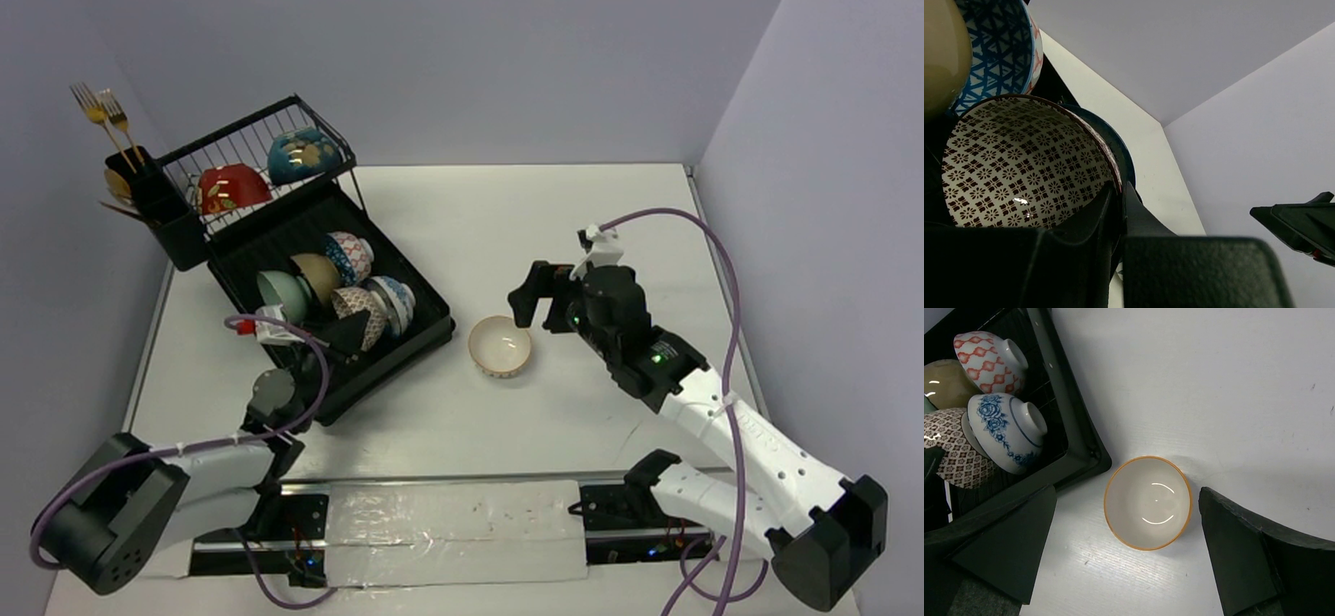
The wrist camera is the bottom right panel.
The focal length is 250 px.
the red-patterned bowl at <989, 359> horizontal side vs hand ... left
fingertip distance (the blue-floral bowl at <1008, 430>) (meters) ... 0.217
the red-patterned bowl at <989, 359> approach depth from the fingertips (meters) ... 0.247
